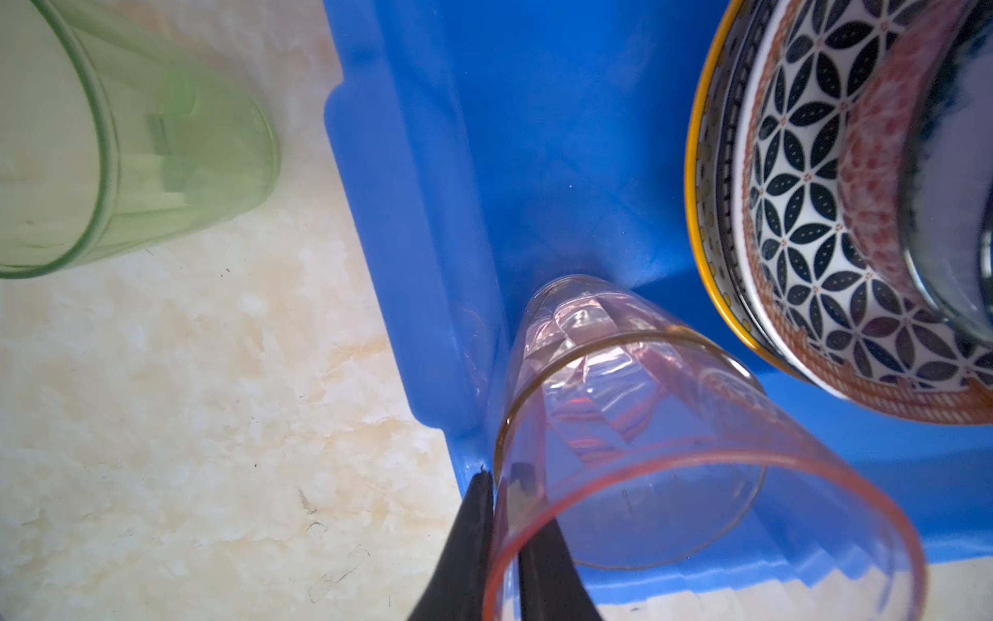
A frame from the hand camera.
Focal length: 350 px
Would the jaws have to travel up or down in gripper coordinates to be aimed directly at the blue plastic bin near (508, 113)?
Up.
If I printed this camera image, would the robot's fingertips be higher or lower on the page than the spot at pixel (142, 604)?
Higher.
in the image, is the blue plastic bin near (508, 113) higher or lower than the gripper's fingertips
Higher.
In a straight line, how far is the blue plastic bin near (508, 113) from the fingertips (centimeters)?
Approximately 15.0 centimetres.
